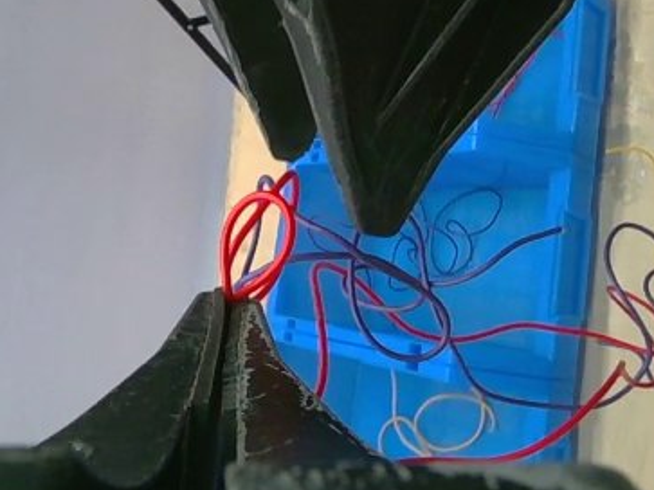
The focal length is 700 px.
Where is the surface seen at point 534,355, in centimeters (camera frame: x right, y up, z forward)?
(13.3, -7.1, 47.4)

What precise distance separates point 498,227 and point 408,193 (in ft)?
1.364

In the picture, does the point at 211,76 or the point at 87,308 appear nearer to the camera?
the point at 87,308

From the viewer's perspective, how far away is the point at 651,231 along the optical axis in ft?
1.617

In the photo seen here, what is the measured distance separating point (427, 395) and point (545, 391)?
15.2 centimetres

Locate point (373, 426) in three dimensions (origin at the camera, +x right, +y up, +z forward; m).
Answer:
(0.040, -0.161, 0.646)

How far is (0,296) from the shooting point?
74.6 cm

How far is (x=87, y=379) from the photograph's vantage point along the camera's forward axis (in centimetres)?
79.9

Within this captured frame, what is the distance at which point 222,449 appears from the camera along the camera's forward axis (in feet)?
0.255

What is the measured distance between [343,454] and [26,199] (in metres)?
0.780

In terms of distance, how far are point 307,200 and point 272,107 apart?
1.335 feet

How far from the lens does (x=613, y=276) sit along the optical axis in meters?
0.509

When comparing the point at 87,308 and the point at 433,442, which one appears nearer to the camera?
the point at 433,442

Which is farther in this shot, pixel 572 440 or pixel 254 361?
pixel 572 440

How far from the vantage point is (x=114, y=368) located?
2.691ft

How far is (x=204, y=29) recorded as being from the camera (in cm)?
91.5

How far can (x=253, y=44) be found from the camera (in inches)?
7.75
